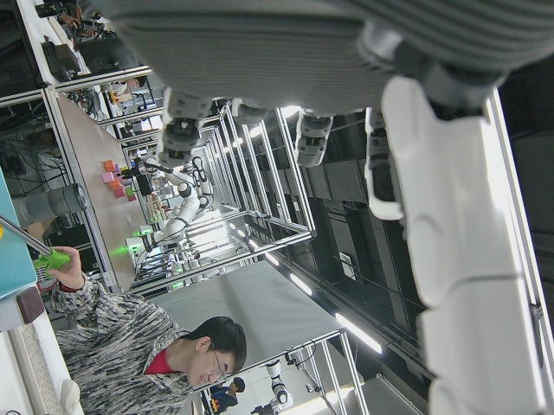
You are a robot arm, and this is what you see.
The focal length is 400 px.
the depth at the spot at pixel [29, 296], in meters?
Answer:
0.799m
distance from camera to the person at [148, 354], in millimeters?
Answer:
1418mm
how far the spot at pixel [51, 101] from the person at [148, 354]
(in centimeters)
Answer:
146.4cm
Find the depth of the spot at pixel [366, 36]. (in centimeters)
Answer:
8.0cm
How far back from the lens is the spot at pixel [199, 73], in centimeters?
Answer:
9.6cm
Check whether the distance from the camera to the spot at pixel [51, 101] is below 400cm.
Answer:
yes
